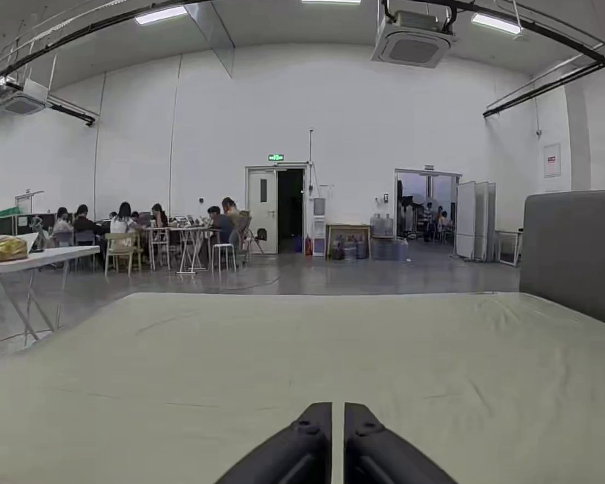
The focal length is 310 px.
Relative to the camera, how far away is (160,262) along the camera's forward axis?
18.743 feet

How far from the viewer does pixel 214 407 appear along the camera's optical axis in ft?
1.685

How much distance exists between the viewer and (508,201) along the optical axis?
23.130ft

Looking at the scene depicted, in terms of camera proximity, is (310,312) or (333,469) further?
(310,312)

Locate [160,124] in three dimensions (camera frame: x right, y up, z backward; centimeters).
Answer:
(-368.9, 304.0, -731.0)

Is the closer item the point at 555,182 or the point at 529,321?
the point at 529,321

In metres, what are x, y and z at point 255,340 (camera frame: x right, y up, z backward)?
(-0.137, -0.275, -0.847)

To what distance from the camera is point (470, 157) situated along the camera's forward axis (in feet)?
23.223

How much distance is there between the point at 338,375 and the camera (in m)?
0.633

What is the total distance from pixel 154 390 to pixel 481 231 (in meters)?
7.072

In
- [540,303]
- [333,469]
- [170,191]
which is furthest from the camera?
[170,191]

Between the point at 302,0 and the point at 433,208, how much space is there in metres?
5.901

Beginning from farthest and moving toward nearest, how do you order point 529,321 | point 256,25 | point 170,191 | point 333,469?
point 170,191 → point 256,25 → point 529,321 → point 333,469

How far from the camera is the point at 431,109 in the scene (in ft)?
23.090

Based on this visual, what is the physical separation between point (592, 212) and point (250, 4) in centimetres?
697.3

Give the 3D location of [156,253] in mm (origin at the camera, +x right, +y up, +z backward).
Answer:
(-2873, -173, -5790)

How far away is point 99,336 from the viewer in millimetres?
839

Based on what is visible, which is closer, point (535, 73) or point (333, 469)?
point (333, 469)

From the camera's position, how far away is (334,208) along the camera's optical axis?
24.063 feet

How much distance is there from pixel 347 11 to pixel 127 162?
6.397 metres

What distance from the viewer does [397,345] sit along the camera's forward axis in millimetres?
783

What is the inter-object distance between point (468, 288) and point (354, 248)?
311.7cm

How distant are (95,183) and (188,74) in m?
3.793
